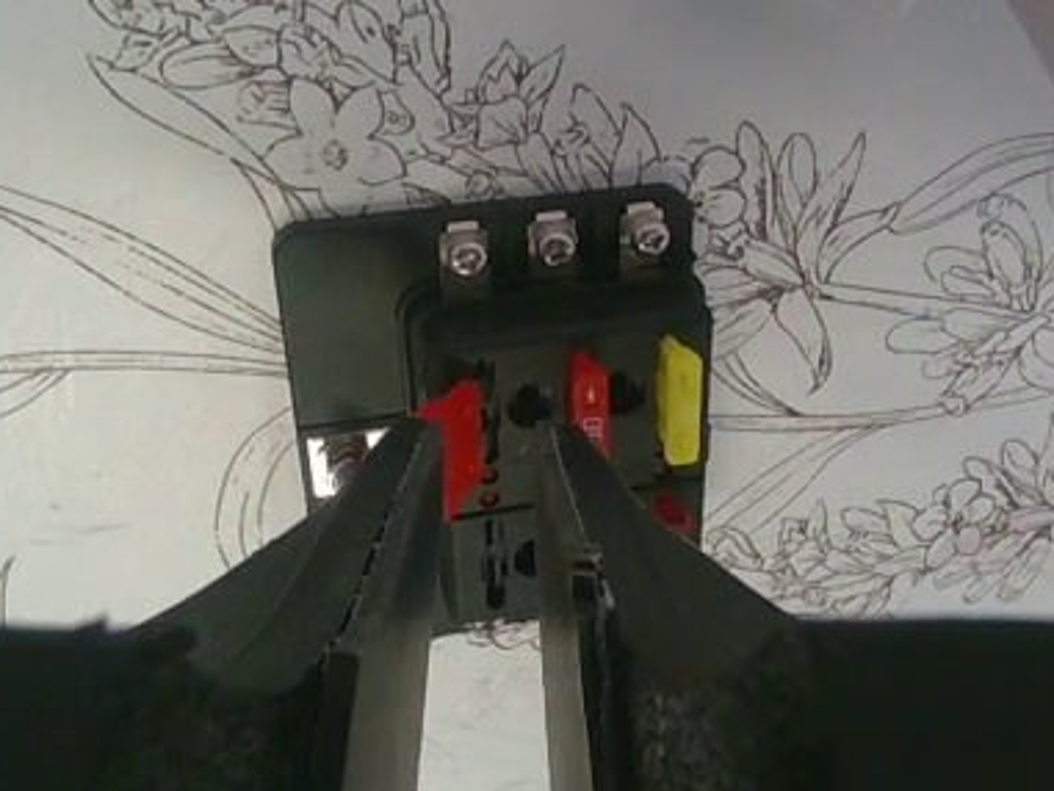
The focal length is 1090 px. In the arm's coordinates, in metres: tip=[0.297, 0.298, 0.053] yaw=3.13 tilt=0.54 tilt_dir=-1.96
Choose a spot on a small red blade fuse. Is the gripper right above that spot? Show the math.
Small red blade fuse: pixel (590, 385)
Spot straight below the gripper: (433, 370)
Offset right in the image ≈ 0.025 m
Offset up in the image ≈ -0.004 m
Image right, in the arm's axes = (cos(yaw), sin(yaw)) = (cos(3.13), sin(3.13)) = (-1.000, 0.012)
Image up, in the arm's axes = (-sin(yaw), cos(yaw)) = (-0.012, -1.000)
Move = offset right × image right + offset up × image up = 0.025 × (-1.000, 0.012) + (-0.004) × (-0.012, -1.000) = (-0.025, 0.004) m
Target = tip + move = (0.297, 0.298) + (-0.025, 0.004) = (0.272, 0.302) m
Length of the move = √((-0.025)² + 0.004²) = 0.025 m
Lined up (within 0.02 m)? 0.025 ≥ 0.02, so no
